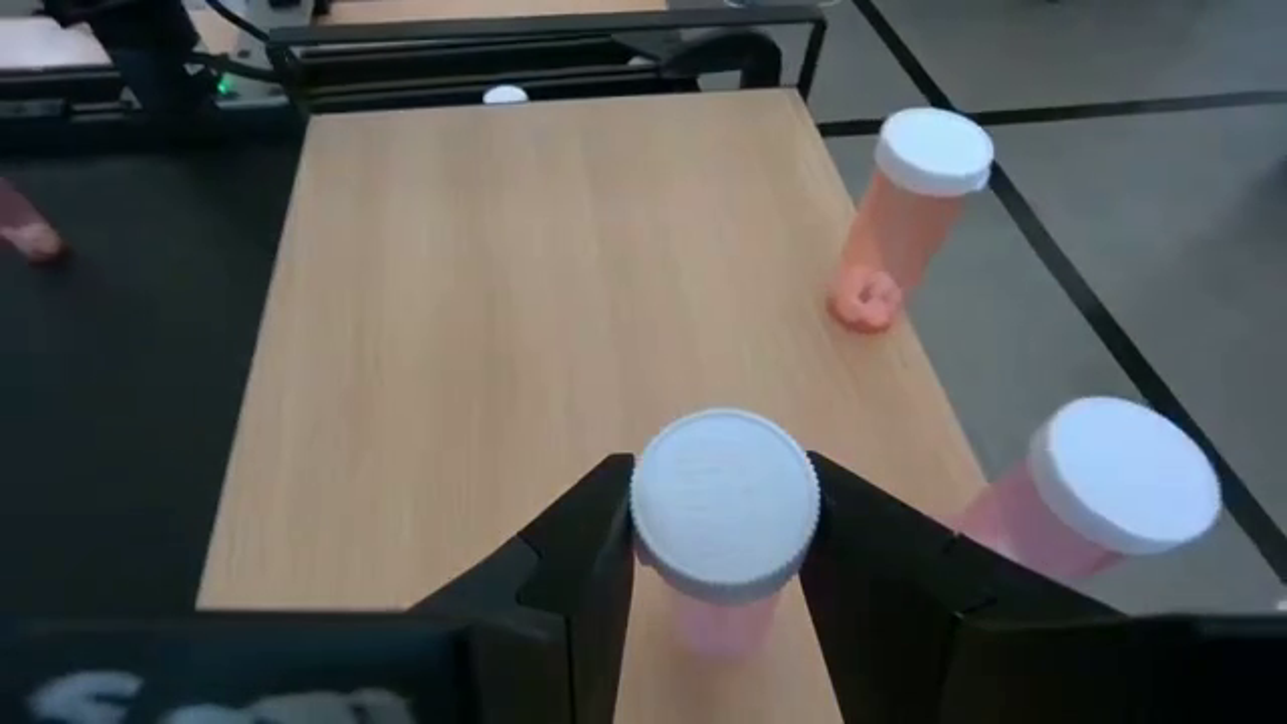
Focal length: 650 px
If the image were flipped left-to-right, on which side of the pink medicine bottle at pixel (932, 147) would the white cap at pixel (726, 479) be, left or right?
Right
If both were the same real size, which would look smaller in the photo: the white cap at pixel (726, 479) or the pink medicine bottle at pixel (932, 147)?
The pink medicine bottle
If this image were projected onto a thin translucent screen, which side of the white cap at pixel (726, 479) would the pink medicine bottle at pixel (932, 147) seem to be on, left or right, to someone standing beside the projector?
Right
